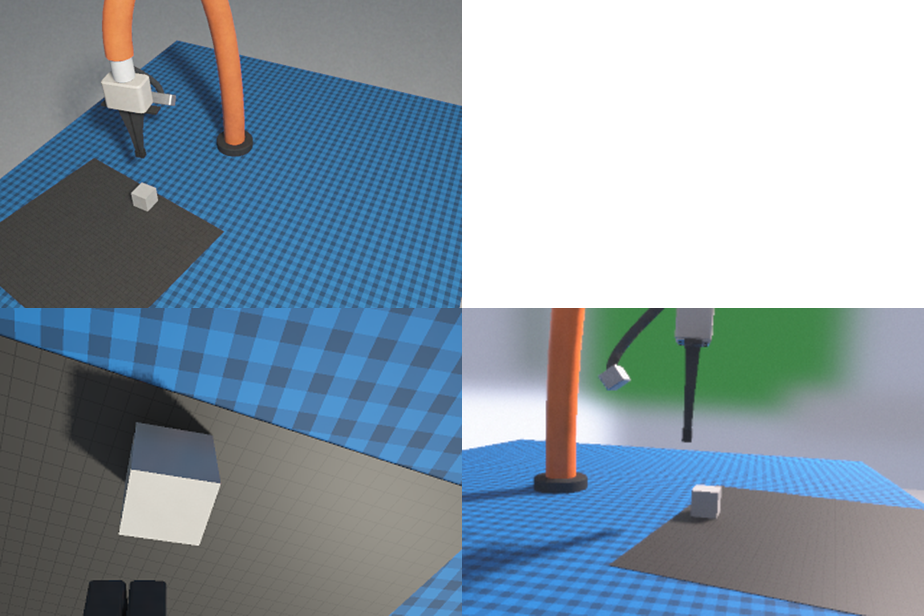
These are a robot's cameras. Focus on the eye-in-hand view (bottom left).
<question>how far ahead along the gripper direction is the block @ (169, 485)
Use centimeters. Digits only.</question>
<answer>7</answer>
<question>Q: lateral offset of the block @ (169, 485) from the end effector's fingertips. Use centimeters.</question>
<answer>1 to the right</answer>
